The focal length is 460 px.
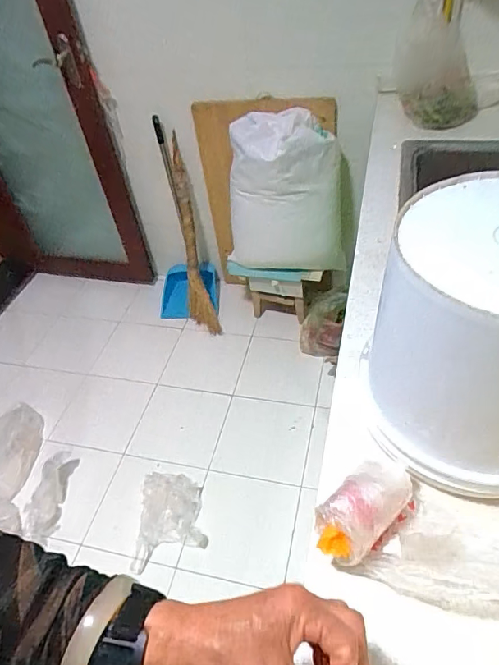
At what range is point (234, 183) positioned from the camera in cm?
153.8

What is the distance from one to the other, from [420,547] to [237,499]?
109.0 centimetres

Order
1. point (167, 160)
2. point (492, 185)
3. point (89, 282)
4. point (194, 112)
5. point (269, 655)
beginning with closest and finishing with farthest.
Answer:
point (269, 655), point (492, 185), point (194, 112), point (167, 160), point (89, 282)

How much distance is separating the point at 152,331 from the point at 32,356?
523 millimetres

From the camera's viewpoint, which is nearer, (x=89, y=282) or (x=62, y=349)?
(x=62, y=349)

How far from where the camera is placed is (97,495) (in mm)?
1500

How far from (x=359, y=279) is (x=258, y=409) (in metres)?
0.939

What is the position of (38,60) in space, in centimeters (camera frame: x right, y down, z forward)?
(-70.8, -91.2, 155.1)

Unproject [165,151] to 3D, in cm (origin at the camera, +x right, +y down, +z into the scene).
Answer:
(-31.1, -66.8, 170.9)

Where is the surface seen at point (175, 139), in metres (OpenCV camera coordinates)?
(-0.261, -0.676, 1.625)

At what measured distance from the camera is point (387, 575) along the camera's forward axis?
0.458 metres

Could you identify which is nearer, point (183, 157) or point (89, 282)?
point (183, 157)

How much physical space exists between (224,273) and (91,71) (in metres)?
0.837

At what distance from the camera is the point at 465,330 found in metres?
0.384

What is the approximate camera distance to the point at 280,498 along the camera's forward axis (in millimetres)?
1459

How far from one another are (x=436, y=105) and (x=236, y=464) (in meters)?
1.184

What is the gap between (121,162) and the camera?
1.852 m

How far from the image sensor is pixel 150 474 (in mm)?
1491

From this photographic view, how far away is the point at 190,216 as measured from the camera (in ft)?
6.026

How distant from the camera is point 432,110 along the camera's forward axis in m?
1.158

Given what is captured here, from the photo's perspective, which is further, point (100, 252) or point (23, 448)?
point (100, 252)

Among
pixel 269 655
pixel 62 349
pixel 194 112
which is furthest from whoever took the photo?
pixel 62 349

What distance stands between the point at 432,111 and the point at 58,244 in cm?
174.4
